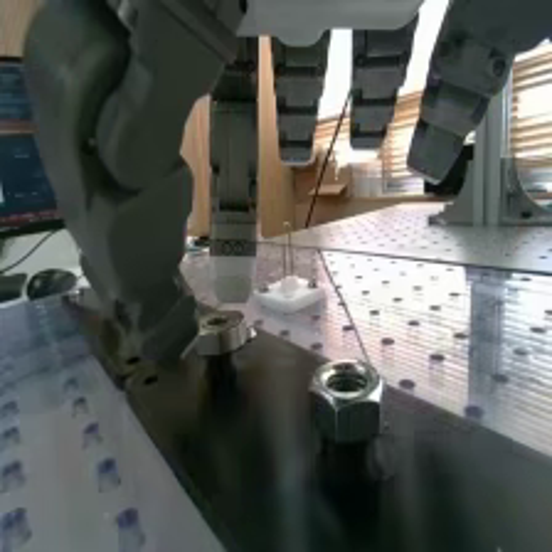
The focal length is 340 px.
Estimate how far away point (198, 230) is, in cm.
272.3
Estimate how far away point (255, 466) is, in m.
0.094
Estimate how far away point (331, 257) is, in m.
0.343
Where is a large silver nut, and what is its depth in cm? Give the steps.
Pixel: (346, 395)
Edge pixels: (311, 401), (380, 401)
Apparent span = 380 − 311 = 69 px
True span ≈ 1.7 cm
Depth = focal length × true span ÷ apparent span = 340 × 1.7 ÷ 69 = 8.4 cm
